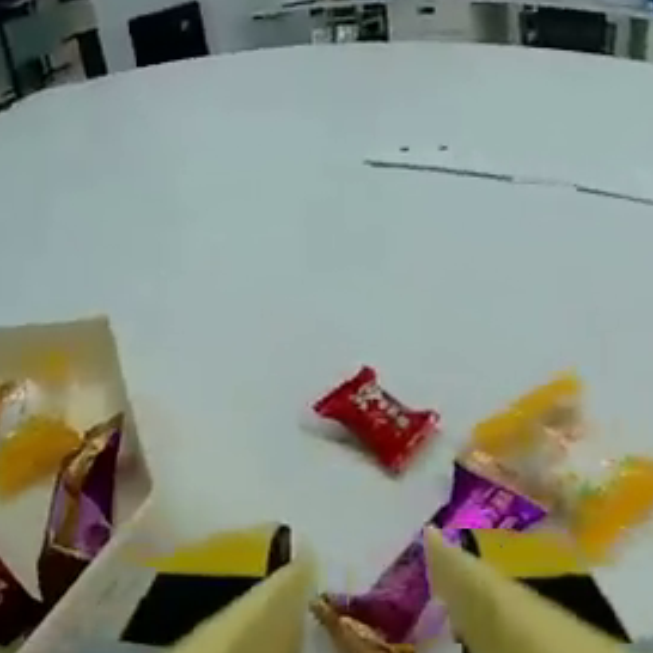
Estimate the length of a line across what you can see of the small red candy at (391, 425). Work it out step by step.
Real span ~ 3.9 cm
Endpoints: (342, 385), (419, 447)
Span in pixels = sqrt((419 - 342)**2 + (447 - 385)**2) = 99 px
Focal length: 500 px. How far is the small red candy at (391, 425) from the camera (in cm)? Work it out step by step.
Depth = focal length * real span / span in pixels = 500 * 3.9 / 99 = 19.7 cm
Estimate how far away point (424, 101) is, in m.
0.539
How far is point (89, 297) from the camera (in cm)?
29.4
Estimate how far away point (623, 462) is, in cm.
16.0
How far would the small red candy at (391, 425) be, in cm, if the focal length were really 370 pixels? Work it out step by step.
Depth = focal length * real span / span in pixels = 370 * 3.9 / 99 = 14.6 cm
